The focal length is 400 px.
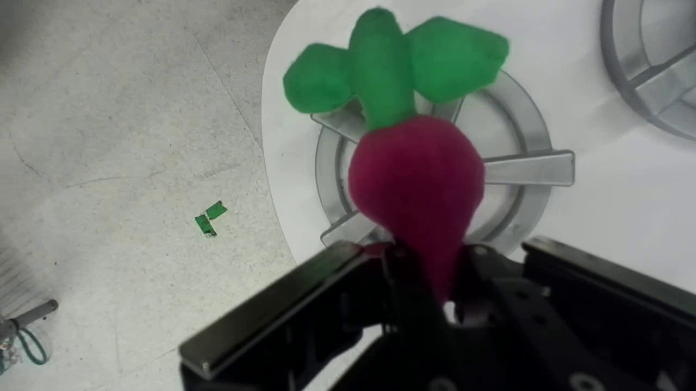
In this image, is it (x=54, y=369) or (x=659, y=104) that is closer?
(x=659, y=104)

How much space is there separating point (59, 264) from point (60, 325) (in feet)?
0.488

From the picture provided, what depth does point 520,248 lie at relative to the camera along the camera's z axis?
220 mm

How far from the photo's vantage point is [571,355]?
0.076m

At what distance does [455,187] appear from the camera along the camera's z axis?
140 millimetres

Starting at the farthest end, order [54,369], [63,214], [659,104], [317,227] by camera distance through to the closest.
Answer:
1. [54,369]
2. [63,214]
3. [317,227]
4. [659,104]

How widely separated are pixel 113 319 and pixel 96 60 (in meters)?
0.536

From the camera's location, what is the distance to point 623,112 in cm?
20.3

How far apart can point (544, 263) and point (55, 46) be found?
37.06 inches

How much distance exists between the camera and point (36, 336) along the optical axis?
2.989 ft

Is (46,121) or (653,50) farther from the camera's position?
(46,121)

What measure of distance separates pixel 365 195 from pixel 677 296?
0.316 feet

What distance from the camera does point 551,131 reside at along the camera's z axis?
0.695ft

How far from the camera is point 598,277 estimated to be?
111 millimetres

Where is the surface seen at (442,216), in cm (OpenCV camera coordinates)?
(3.3, 0.7, 13.9)

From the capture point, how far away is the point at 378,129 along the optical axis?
0.528 ft

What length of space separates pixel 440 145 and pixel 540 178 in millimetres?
87

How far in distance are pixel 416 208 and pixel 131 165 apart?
0.780m

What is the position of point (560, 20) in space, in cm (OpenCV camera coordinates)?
(10.8, -9.0, 20.3)

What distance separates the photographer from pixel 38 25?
0.759 m

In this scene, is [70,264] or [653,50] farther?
[70,264]

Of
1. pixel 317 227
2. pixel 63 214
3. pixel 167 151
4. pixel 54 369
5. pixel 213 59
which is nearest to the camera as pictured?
pixel 317 227

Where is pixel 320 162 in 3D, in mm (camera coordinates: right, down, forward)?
(-17, -21, 239)
